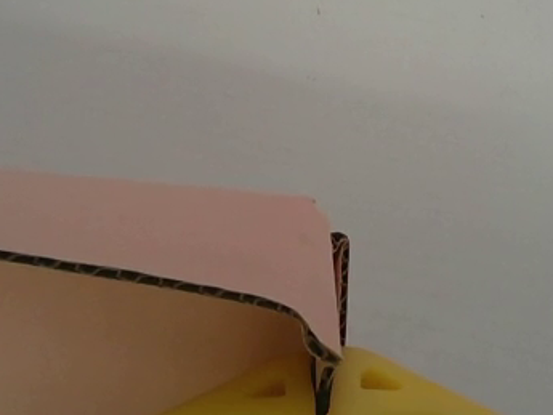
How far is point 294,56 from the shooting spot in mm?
226

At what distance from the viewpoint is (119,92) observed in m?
0.22

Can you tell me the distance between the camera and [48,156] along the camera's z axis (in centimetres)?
21.0

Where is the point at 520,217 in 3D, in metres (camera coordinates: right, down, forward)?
(0.087, 0.003, 0.218)

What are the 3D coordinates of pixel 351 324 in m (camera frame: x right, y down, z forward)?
(0.024, 0.037, 0.203)

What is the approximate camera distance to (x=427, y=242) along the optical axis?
0.700ft

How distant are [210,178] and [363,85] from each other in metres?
0.07

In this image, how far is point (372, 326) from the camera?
205 mm

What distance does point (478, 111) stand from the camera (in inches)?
8.94

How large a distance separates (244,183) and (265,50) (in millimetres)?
51

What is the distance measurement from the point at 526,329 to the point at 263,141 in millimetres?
109

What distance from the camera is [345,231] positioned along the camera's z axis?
0.21 meters

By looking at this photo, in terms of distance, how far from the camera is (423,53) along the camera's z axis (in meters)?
0.23

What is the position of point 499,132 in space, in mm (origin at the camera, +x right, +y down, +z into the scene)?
(83, -28, 226)

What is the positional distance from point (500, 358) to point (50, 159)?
0.531 ft

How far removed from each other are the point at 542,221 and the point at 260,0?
0.13 m

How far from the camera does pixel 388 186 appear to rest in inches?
8.55

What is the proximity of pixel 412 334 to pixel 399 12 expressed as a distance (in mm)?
120
